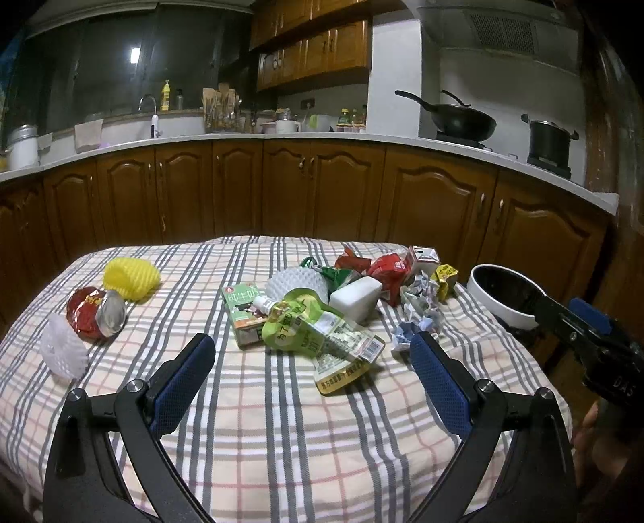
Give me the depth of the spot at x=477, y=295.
36.7cm.
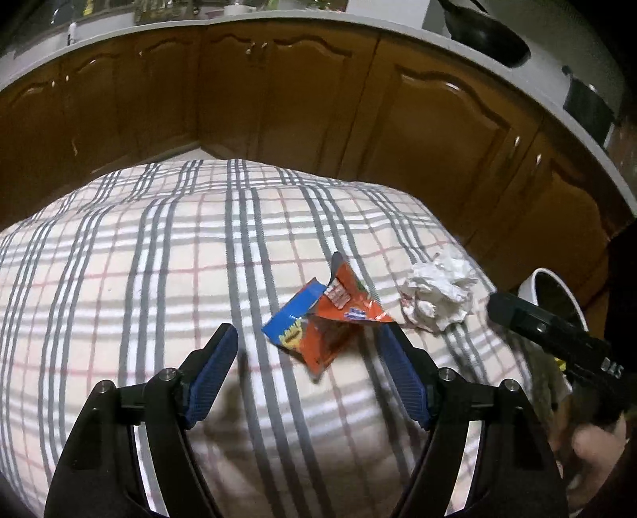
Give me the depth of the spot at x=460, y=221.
56.9cm.
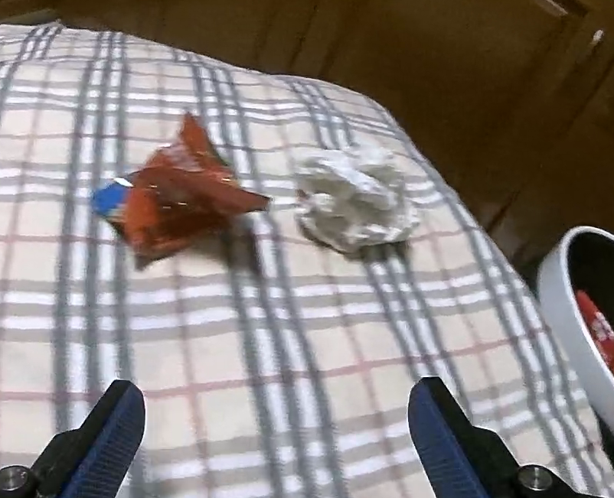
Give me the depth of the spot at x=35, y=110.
23.8cm.
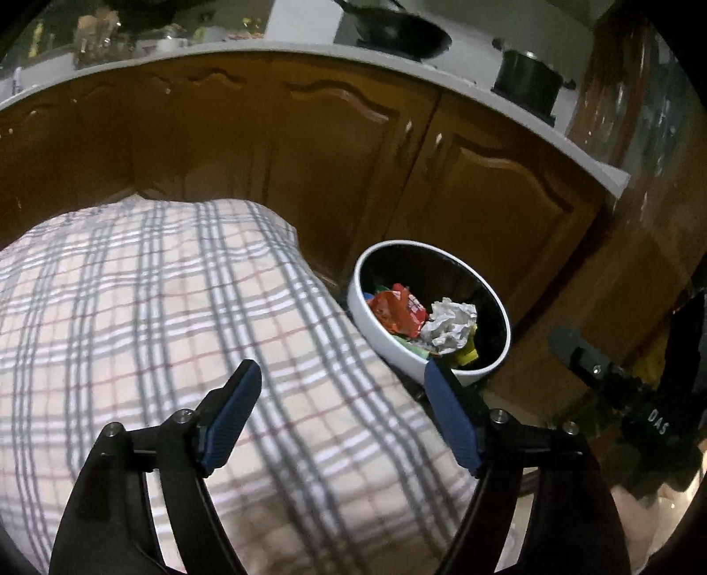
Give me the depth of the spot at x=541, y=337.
63.5cm.
